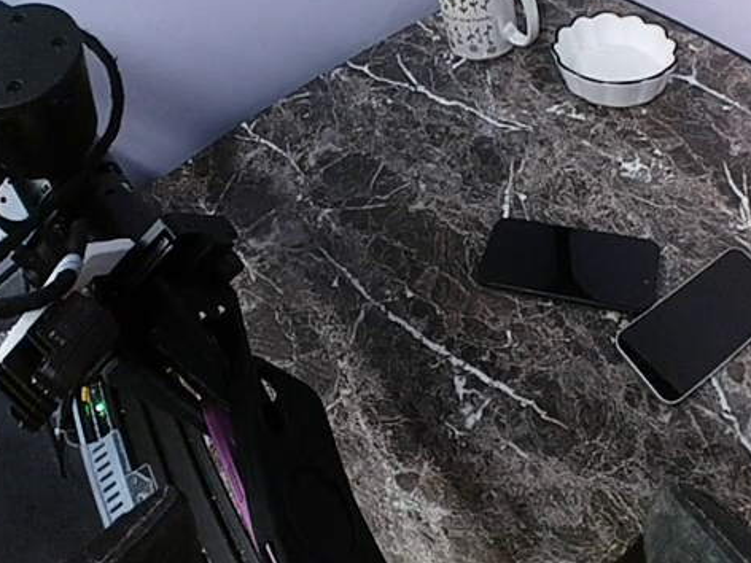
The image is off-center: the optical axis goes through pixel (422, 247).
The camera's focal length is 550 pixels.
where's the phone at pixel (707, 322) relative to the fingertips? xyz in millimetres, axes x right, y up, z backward (219, -5, -284)
